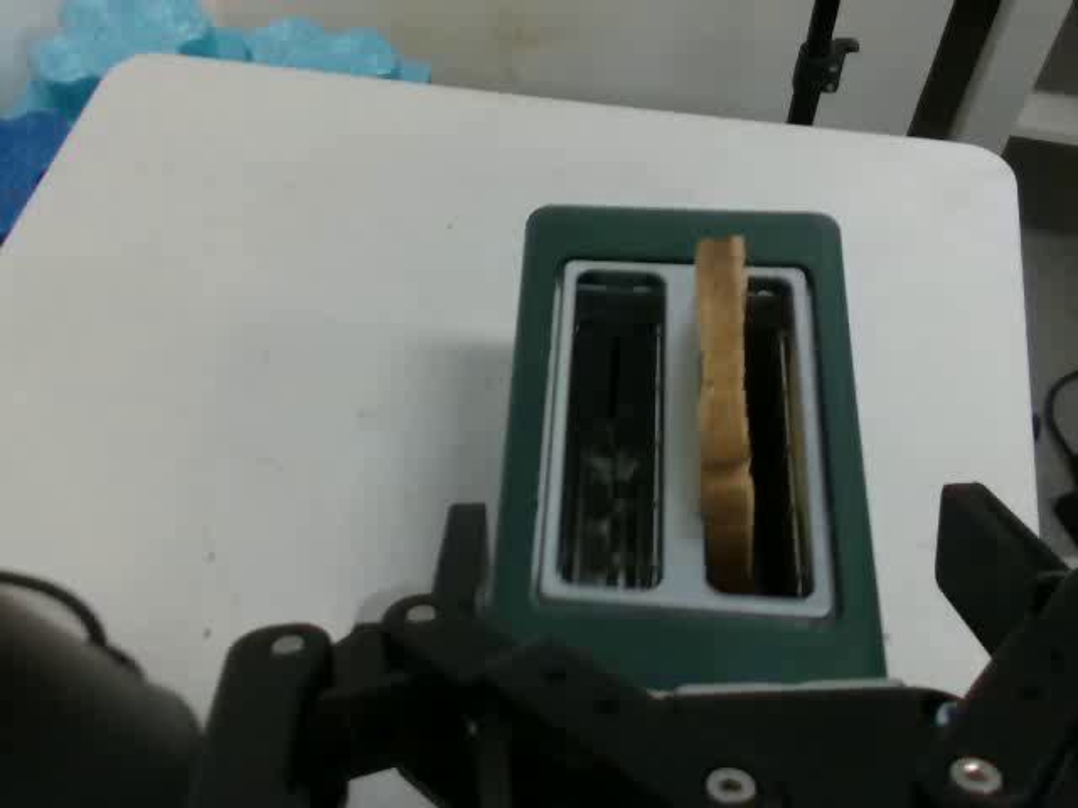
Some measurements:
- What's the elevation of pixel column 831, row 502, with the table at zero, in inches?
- 6.3 inches
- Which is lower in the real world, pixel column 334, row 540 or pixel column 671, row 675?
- pixel column 334, row 540
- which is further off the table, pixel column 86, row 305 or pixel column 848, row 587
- pixel column 848, row 587
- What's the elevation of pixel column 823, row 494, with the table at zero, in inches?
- 6.3 inches
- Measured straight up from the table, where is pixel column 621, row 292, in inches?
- 5.9 inches
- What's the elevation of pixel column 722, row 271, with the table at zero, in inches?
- 8.1 inches
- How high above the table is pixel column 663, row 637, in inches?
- 6.4 inches
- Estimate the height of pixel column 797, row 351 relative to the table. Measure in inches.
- 6.3 inches
